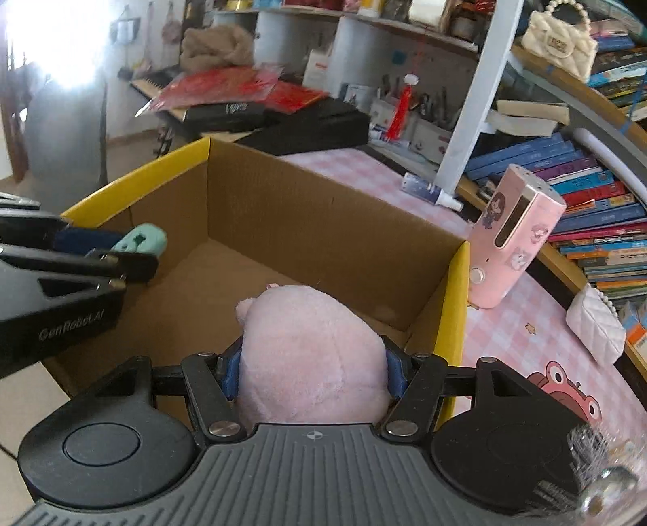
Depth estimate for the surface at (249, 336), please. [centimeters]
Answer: approx. 11.5 cm
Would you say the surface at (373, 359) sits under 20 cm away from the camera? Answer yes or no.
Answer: yes
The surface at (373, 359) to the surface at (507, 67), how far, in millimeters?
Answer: approx. 526 mm
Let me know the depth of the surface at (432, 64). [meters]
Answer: approx. 0.637 m
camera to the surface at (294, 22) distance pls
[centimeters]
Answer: approx. 79.3 cm
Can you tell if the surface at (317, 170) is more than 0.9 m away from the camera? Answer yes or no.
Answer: no
